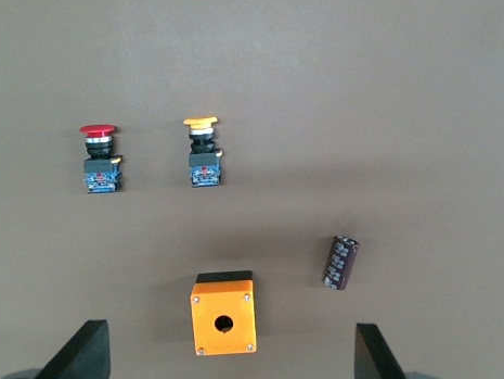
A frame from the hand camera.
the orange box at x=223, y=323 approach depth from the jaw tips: 327 mm.
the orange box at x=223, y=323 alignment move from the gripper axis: Left 35 mm, then down 150 mm.
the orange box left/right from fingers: Left 35 mm.
